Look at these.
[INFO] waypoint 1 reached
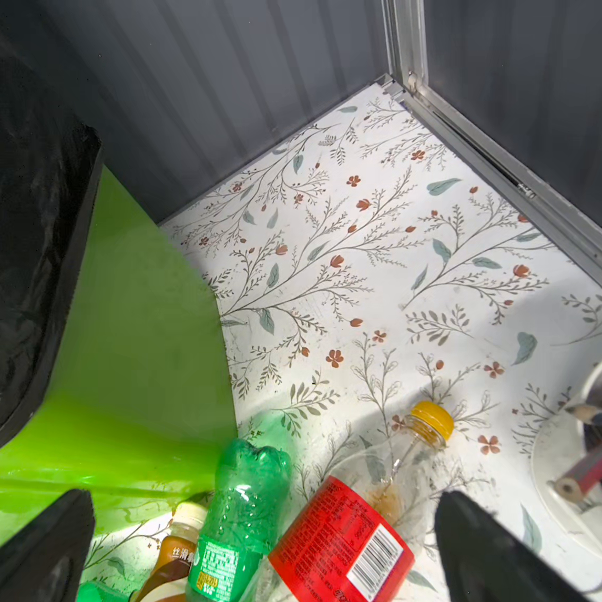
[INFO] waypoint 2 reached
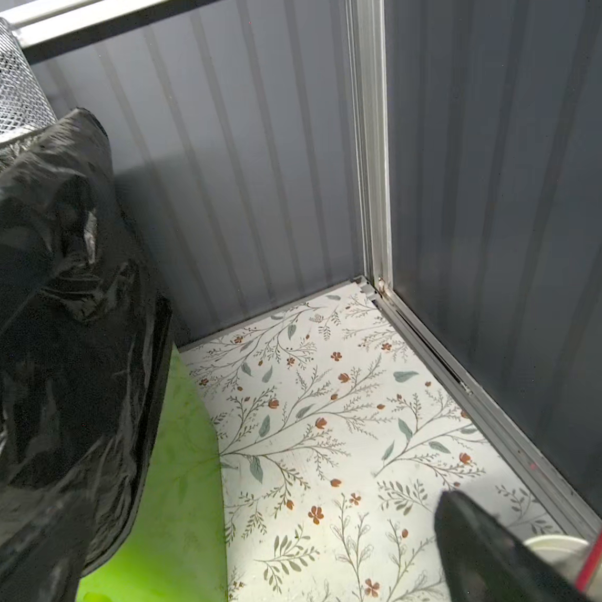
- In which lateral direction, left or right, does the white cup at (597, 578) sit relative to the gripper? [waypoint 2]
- Right.
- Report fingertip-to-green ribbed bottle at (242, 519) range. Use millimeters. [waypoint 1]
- 191 mm.
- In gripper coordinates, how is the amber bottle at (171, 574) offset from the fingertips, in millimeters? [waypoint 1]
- 69 mm left; 203 mm down; 94 mm forward.
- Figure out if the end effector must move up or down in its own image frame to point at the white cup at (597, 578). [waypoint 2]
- Down.
